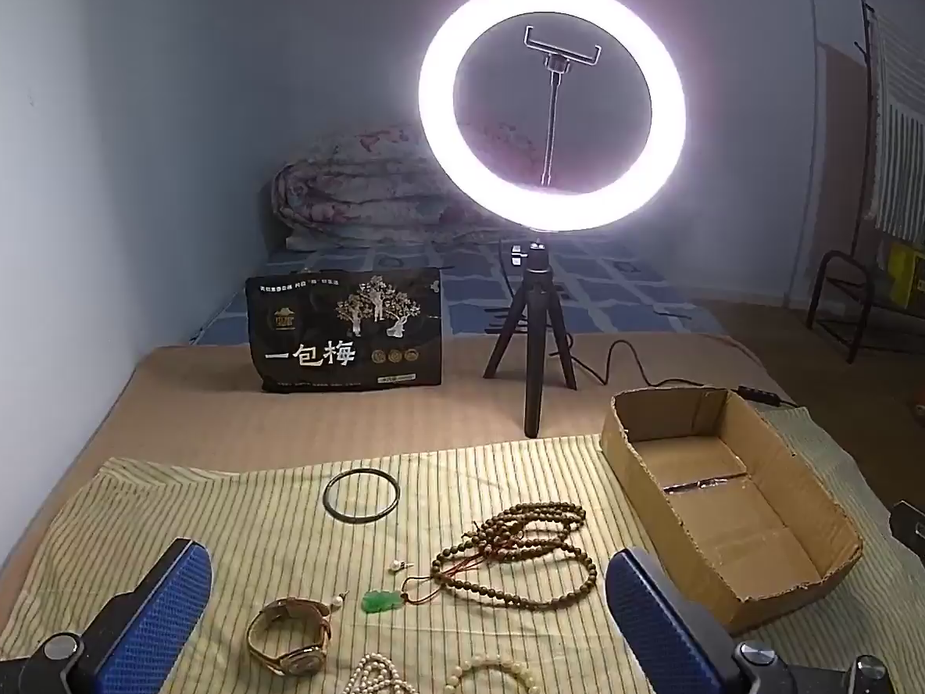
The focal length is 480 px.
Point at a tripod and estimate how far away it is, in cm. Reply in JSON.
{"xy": [538, 296], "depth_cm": 48.7}
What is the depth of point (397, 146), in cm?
107.8
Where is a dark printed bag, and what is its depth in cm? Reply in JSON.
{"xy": [321, 327], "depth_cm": 56.6}
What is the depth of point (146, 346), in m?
0.678
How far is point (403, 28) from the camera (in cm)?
117.1
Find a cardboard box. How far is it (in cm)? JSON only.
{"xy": [746, 529], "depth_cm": 35.4}
